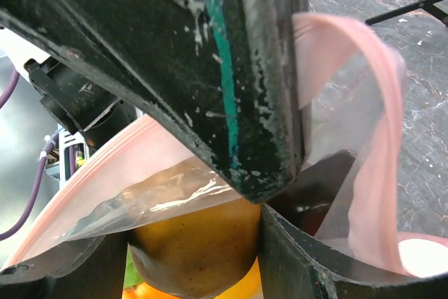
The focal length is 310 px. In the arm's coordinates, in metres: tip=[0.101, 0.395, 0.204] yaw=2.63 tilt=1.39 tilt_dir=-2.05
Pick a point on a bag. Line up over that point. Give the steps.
Bag: pixel (129, 191)
Spot straight below the gripper: (193, 209)
Offset right in the image ~ -0.008 m
Offset up in the image ~ -0.018 m, after correcting for the viewing angle (in raw pixels, the point is above the landing spot)
Image right, in the arm's axes = (cos(yaw), sin(yaw)) = (cos(2.63), sin(2.63)) = (-0.872, 0.490)
Image up, in the arm's axes = (-sin(yaw), cos(yaw)) = (-0.490, -0.872)
Move = offset right * image right + offset up * image up = -0.008 * (-0.872, 0.490) + (-0.018) * (-0.490, -0.872) = (0.016, 0.012) m
Goal = tip + move = (0.101, 0.395) + (0.016, 0.012) = (0.117, 0.407) m
Distance to move = sqrt(0.016**2 + 0.012**2) = 0.02000 m
Lined up to begin with (within 0.02 m)? 0.02000 >= 0.02, so no
